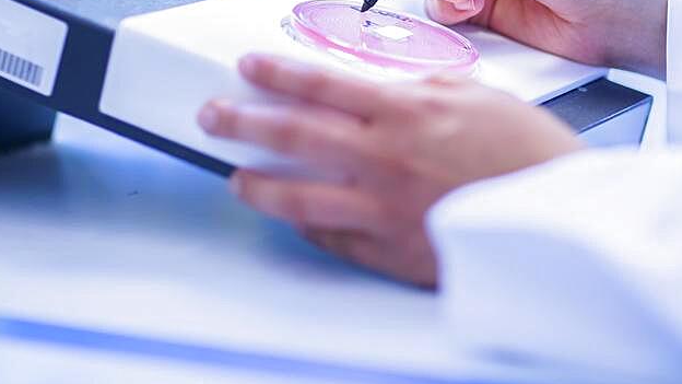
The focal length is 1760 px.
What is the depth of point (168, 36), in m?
0.747
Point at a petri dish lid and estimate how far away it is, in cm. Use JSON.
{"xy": [381, 37], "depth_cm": 82.8}
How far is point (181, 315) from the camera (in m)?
0.682
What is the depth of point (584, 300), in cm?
64.6
